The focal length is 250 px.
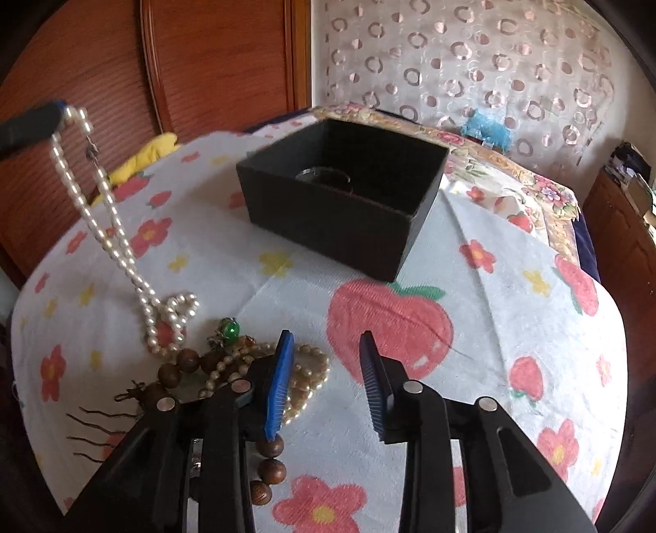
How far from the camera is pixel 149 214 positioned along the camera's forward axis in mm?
220

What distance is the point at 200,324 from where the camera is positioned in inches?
5.70

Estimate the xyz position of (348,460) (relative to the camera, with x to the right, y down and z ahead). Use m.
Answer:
(0.010, 0.090, 0.099)

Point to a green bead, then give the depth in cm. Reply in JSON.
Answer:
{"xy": [230, 327], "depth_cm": 13.4}

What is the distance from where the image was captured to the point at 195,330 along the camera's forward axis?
0.466 feet

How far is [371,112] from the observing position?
3.679ft

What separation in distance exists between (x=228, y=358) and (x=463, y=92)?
6.712ft

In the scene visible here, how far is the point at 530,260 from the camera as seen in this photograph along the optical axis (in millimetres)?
179

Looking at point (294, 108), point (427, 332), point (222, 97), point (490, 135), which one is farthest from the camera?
point (490, 135)

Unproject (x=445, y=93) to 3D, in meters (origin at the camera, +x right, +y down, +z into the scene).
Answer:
(0.864, -1.329, 1.327)

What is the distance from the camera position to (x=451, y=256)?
0.18m

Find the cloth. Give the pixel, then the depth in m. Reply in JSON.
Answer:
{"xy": [287, 279], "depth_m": 0.167}

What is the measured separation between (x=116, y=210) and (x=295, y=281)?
0.905 feet

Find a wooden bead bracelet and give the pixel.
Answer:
(180, 369)

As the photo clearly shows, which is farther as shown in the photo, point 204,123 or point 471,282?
point 204,123

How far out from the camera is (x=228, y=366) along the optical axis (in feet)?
0.38

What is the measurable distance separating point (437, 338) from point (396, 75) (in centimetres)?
205.4

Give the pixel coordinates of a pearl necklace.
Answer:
[118,245]

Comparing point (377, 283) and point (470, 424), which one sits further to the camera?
point (377, 283)

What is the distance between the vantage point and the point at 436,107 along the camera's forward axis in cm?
144.7

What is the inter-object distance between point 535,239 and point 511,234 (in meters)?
0.04
